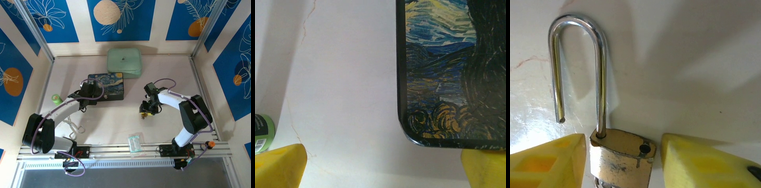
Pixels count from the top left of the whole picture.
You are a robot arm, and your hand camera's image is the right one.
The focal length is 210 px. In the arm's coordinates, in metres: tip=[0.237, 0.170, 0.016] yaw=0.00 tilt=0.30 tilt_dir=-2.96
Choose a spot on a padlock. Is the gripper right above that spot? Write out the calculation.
Padlock: pixel (622, 160)
Going straight down, the gripper lands at: (625, 143)
Offset right in the picture ≈ 0.002 m
Offset up in the picture ≈ 0.002 m
Picture right, in the arm's axes = (cos(yaw), sin(yaw)) = (cos(0.00), sin(0.00)) = (1.000, 0.000)
Picture up, in the arm's axes = (-sin(yaw), cos(yaw)) = (0.000, 1.000)
Move = offset right × picture right + offset up × picture up = 0.002 × (1.000, 0.000) + 0.002 × (0.000, 1.000) = (0.002, 0.002) m
Target = tip + move = (0.237, 0.170) + (0.002, 0.002) = (0.239, 0.172) m
Length of the move = √(0.002² + 0.002²) = 0.003 m
Lined up (within 0.02 m)? 0.003 < 0.02, so yes
